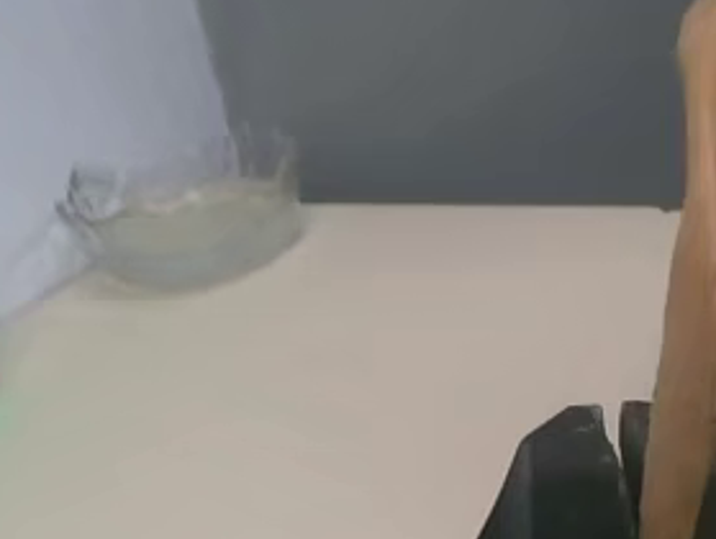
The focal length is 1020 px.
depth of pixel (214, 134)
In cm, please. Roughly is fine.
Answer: About 87 centimeters
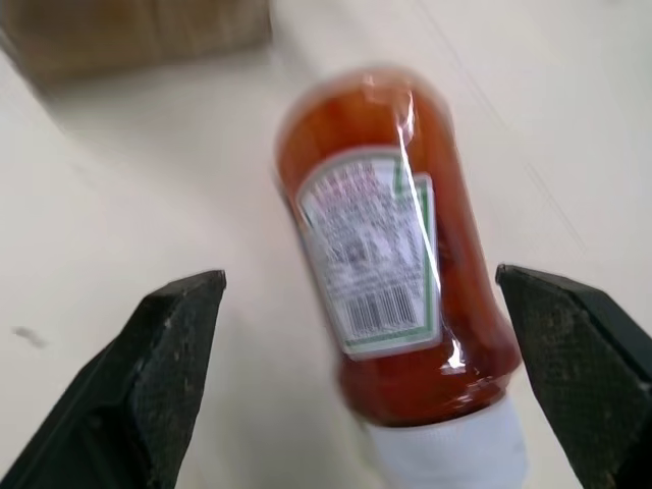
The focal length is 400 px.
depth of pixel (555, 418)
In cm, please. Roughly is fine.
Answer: About 8 centimeters
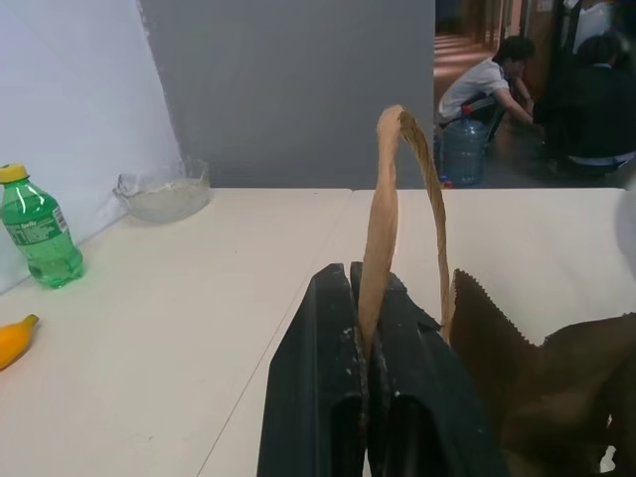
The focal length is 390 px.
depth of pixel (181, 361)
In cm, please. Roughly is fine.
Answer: About 37 centimeters
